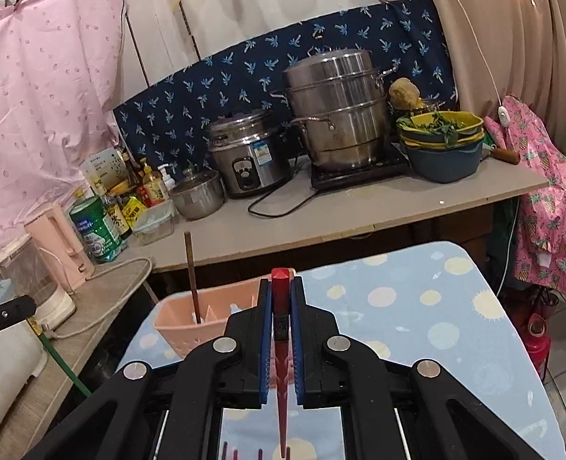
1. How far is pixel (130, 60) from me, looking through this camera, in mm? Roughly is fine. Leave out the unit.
1069
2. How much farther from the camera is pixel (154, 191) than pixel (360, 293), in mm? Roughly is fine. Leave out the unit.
591
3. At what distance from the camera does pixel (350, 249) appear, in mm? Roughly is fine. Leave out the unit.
703
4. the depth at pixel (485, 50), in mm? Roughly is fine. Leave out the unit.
689
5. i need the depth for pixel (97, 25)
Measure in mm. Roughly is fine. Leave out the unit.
835
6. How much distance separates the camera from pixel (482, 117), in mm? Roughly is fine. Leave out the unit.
830
